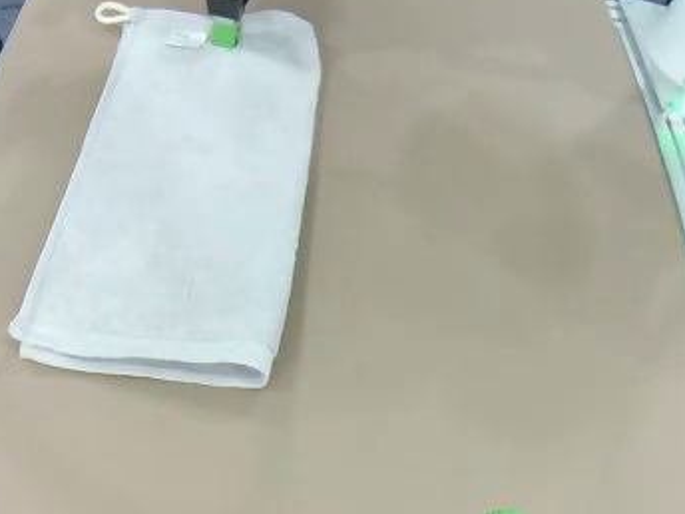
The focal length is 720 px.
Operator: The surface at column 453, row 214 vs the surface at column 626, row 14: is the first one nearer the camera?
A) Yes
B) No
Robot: A) Yes
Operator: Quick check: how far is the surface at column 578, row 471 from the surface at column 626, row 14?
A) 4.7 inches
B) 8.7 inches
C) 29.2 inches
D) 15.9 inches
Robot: C) 29.2 inches
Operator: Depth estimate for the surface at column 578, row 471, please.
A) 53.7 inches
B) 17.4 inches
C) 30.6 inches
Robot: B) 17.4 inches
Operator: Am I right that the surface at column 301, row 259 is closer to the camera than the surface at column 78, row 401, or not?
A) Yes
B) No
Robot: B) No
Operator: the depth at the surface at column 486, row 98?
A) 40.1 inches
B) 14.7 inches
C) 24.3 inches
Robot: C) 24.3 inches
